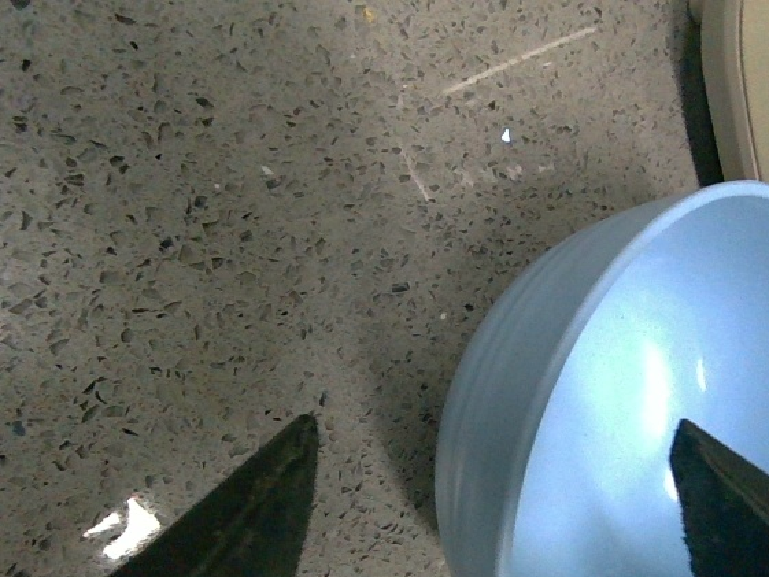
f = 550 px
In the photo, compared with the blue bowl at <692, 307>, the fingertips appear lower.
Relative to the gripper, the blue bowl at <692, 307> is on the right.
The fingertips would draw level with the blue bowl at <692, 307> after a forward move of 7.4cm.
